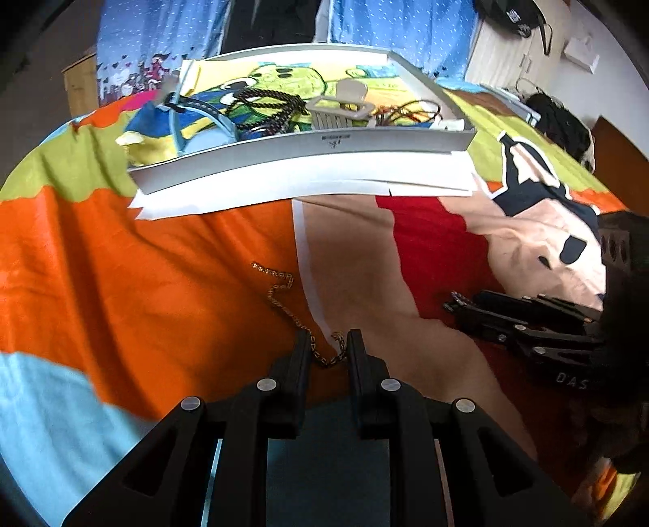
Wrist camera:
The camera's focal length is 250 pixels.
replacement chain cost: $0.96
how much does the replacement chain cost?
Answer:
the replacement chain costs $0.96.
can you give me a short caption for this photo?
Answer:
a robot gripper reaches toward a thin chain lying on a bright cartoon-print cloth.
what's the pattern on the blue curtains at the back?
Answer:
they're covered in small white specks, with little figures printed near the bottom of the left one.
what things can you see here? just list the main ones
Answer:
a chain, a shallow box of odds and ends, papers, a colourful cloth, curtains, a black bag and black gripper arms
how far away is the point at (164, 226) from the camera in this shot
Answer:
16cm
